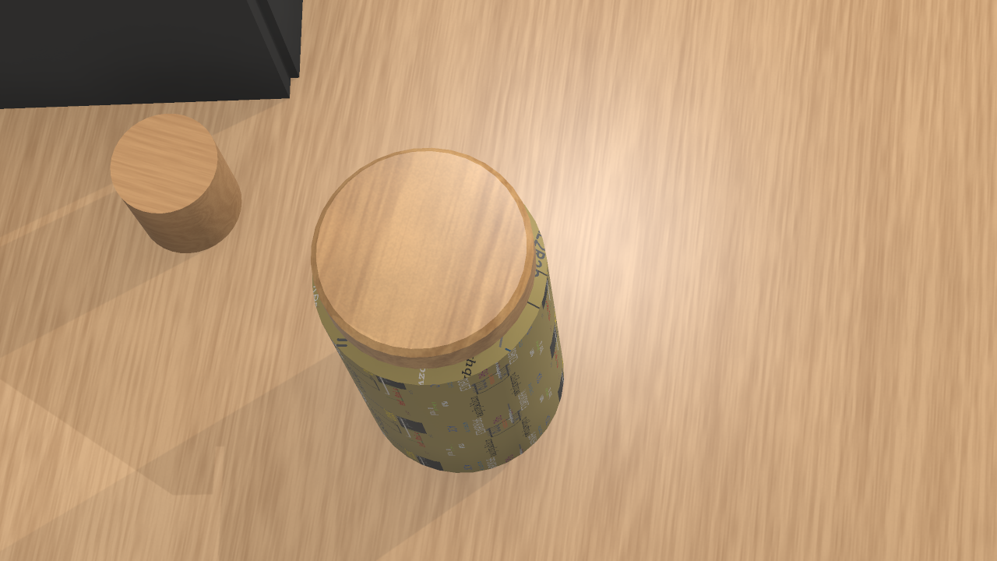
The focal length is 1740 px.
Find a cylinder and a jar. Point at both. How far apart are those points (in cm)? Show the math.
Cylinder: pixel (176, 183), depth ≈ 63.2 cm
Jar: pixel (441, 307), depth ≈ 50.7 cm
Gap in the image plane ≈ 10.9 cm
Depth gap = 63.2 − 50.7 = 12.5 cm
Straight-line distance = √(gap in the image plane² + depth gap²) = √(10.9² + 12.5²) = 16.6 cm
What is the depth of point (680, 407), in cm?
62.9
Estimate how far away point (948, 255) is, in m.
0.64
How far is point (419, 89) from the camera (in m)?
0.68
